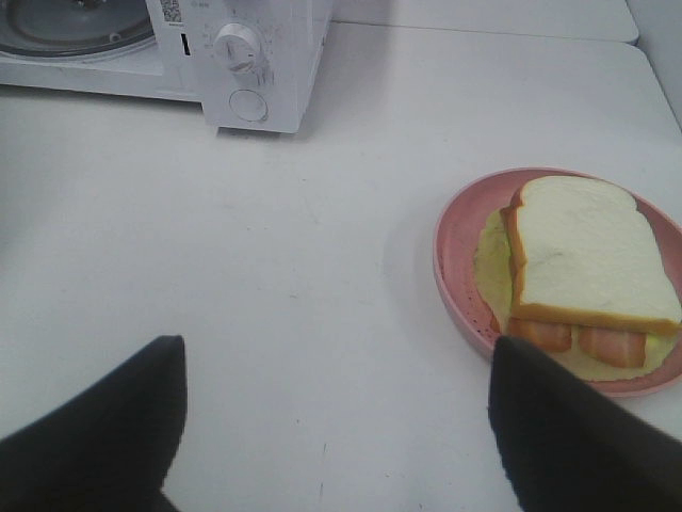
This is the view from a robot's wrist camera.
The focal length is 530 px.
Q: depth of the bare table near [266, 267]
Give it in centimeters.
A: 44.1 centimeters
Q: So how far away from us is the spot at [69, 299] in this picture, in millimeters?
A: 418 millimeters
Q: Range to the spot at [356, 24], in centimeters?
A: 69.2 centimeters
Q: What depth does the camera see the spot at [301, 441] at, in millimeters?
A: 351 millimeters
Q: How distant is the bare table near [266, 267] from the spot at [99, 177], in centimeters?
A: 19.5 centimeters
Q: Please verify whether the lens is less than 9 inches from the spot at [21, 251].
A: No
